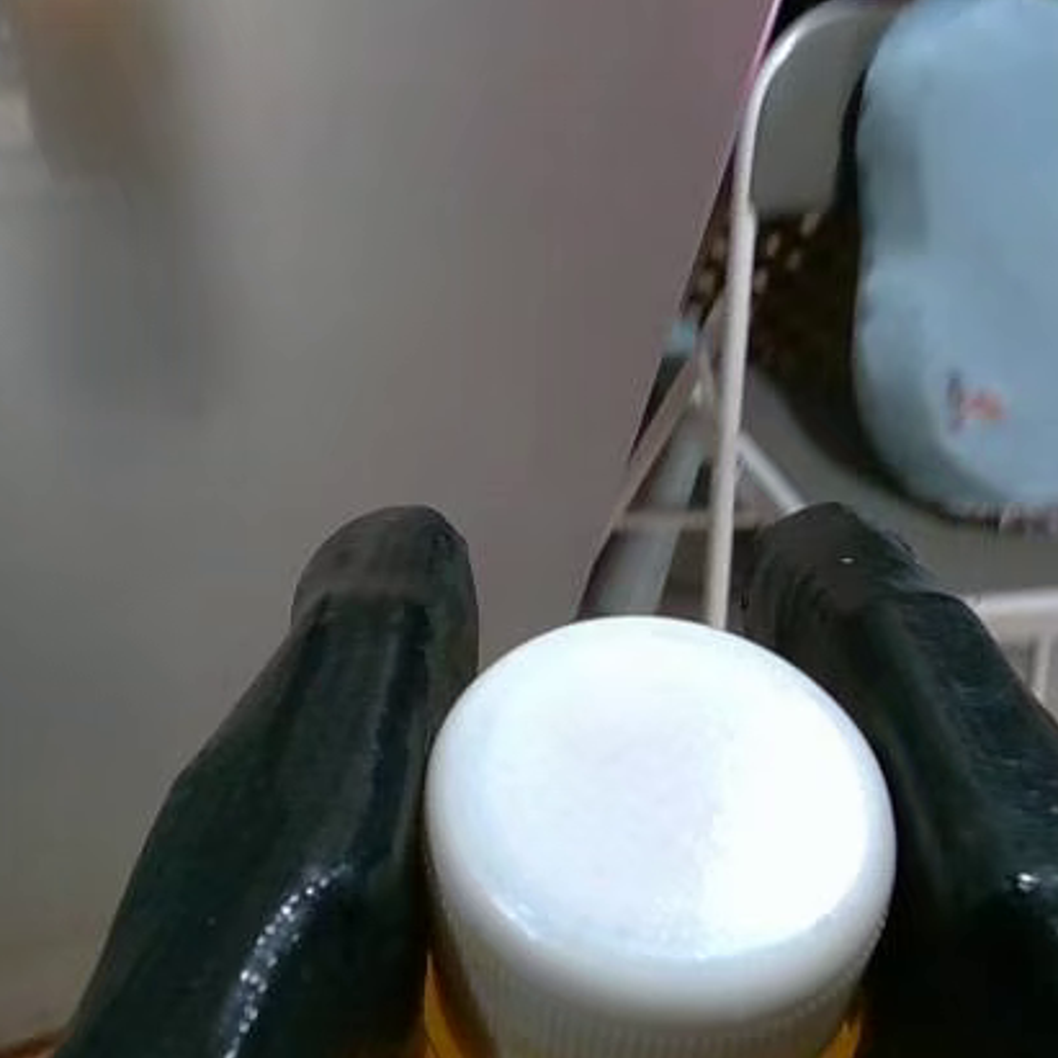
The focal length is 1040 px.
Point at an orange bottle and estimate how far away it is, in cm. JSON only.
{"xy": [644, 917], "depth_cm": 5.8}
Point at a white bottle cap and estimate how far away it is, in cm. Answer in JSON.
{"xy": [657, 819], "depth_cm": 6.2}
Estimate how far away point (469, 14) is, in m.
0.330
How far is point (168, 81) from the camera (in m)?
0.302
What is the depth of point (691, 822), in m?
0.062
